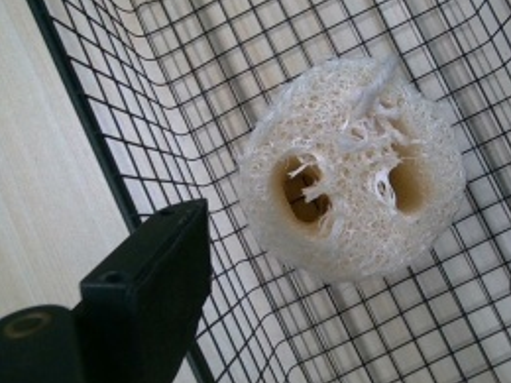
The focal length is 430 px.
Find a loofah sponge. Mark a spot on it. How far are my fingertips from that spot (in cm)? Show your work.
Where the fingertips would meet: pixel (353, 217), depth ≈ 11.2 cm
Loofah sponge: pixel (352, 175), depth ≈ 11.6 cm
Ahead = object depth - fingertip depth = 11.6 - 11.2 = 0.4 cm
Right of the fingertips ≈ 0.0 cm
Down from the fingertips ≈ -1.1 cm
Straight-line distance = √(ahead² + right² + down²) = √(0.4² + 0.0² + (-1.1)²) = 1.2 cm
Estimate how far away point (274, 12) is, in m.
0.201
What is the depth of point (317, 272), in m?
0.121
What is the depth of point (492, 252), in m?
0.193
